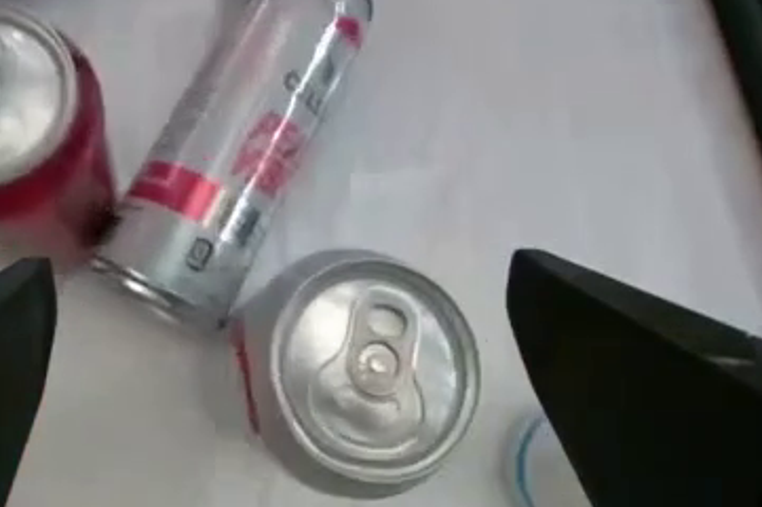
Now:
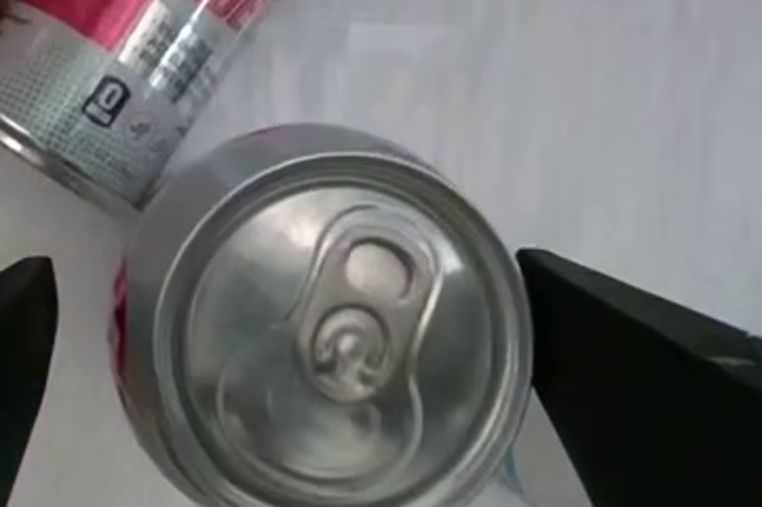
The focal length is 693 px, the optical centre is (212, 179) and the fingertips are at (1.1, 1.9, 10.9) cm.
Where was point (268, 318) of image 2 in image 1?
[329, 353]
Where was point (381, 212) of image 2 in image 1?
[384, 290]
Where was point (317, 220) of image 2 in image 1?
[349, 297]
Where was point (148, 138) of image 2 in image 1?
[226, 275]
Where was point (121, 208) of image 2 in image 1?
[209, 328]
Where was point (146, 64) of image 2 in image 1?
[220, 227]
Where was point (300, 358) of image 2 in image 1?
[350, 373]
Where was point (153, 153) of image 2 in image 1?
[230, 285]
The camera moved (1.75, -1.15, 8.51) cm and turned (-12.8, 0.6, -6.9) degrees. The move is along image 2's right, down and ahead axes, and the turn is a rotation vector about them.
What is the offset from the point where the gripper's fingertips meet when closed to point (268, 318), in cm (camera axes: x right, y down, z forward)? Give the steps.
Match in image 1: (329, 353)
Lens distortion: small
Without the rotation = (329, 353) rotated by (12.8, -0.6, 6.9) degrees = (306, 207)
Parallax in y = 207 - 318 = -111 px
Pixels from centre = 207 - 179 = 28 px
Depth = (focal length * move down - pixels from centre * move ahead) / parallax = (693 * (-1.15) - 28 * 8.51) / (-111) = (-796.95 - 238.28) / (-111) = -1035.23 / (-111) = 9.3 cm
Right of the camera = (x - centre x) * depth / focal length = (268 - 212) * 9.3 / 693 = 0.8 cm
Down from the camera = (y - centre y) * depth / focal length = (318 - 179) * 9.3 / 693 = 1.9 cm
Offset = (right, down, depth) - fingertips = (0.8, 1.9, 9.3) - (1.1, 1.9, 10.9) = (-0.3, 0.0, -1.6) cm
Between the fingers? yes
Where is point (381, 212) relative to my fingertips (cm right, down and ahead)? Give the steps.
Match in image 1: (384, 290)
Lens distortion: small
Without the rotation = (384, 290) rotated by (12.8, -0.6, 6.9) degrees = (369, 154)
Parallax in y = 154 - 212 = -58 px
Pixels from centre = 154 - 179 = -25 px
Depth = (focal length * move down - pixels from centre * move ahead) / parallax = (693 * (-1.15) - (-25) * 8.51) / (-58) = (-796.95 - (-212.75)) / (-58) = -584.2 / (-58) = 10.1 cm
Right of the camera = (x - centre x) * depth / focal length = (381 - 212) * 10.1 / 693 = 2.5 cm
Down from the camera = (y - centre y) * depth / focal length = (212 - 179) * 10.1 / 693 = 0.5 cm
Offset = (right, down, depth) - fingertips = (2.5, 0.5, 10.1) - (1.1, 1.9, 10.9) = (1.4, -1.4, -0.8) cm
Between the fingers? maybe
